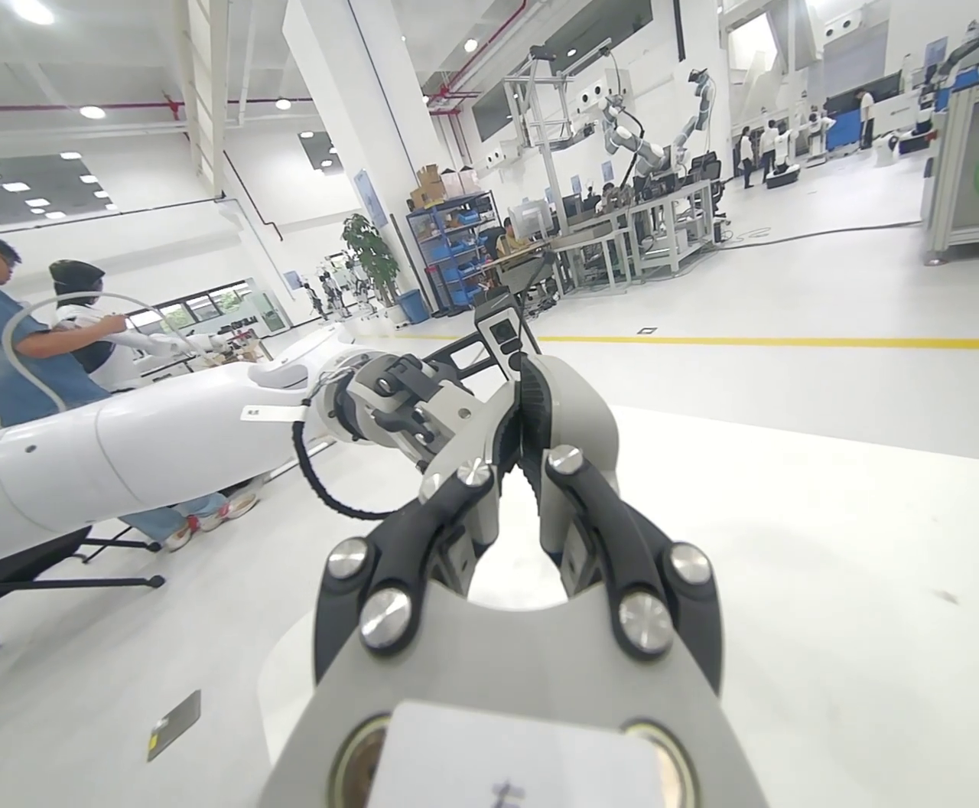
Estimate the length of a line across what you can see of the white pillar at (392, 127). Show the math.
Physical size: about 129.1 cm
Edges: (337, 150), (427, 113)
Size in pixels = sqrt((427 - 337)^2 + (150 - 113)^2) = 97 px
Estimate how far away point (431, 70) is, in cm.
593.8
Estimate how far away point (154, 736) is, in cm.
107.9
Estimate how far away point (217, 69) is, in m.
4.243
